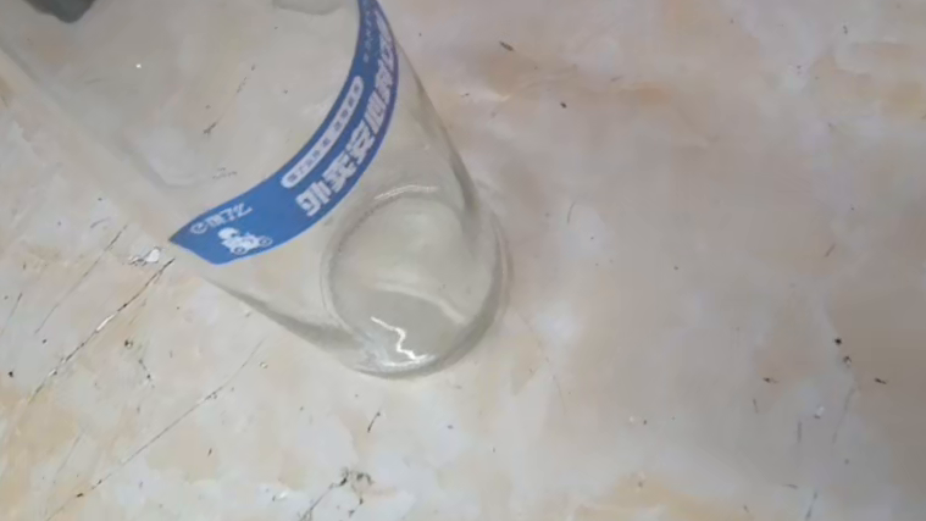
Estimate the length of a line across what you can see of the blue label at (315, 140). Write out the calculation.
Actual span ≈ 6.2 cm
Endpoints: (227, 265), (390, 35)
Apparent span = √((390 − 227)² + (265 − 35)²) = 282 px
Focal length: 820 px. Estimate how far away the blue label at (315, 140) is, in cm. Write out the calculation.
Distance = focal length × actual span / apparent span = 820 × 6.2 / 282 = 18.0 cm
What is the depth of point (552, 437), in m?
0.273
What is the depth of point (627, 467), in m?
0.262
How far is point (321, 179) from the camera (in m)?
0.183
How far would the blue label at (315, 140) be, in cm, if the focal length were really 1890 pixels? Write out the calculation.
Distance = focal length × actual span / apparent span = 1890 × 6.2 / 282 = 41.6 cm
